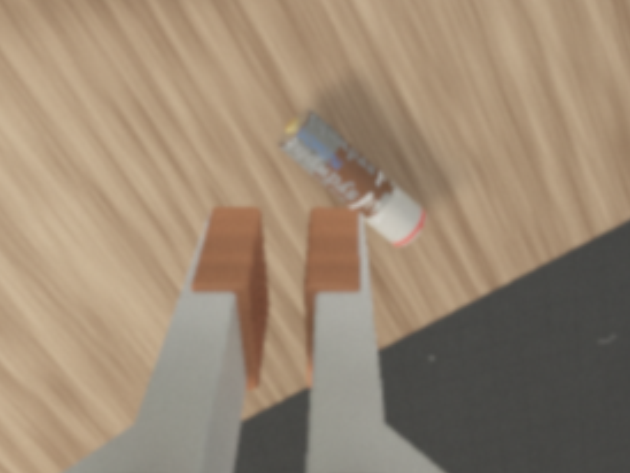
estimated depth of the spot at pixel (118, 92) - 7.3 in
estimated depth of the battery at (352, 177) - 7.5 in
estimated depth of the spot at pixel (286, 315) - 8.9 in
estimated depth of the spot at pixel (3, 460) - 9.5 in
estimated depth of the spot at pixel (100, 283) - 8.4 in
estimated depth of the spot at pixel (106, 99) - 7.4 in
